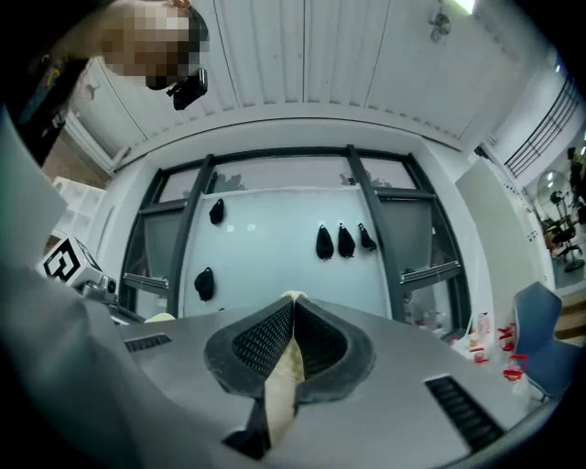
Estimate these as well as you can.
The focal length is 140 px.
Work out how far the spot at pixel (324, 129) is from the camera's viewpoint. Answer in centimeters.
127 cm.
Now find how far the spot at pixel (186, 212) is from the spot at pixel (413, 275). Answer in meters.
Estimated: 2.00 m.
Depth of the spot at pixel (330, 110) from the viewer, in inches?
Somewhere near 48 in.
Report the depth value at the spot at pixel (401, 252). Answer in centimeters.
Roughly 98 cm from the viewpoint.
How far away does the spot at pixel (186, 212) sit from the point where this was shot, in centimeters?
Close to 110 cm.
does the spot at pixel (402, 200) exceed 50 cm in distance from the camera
yes
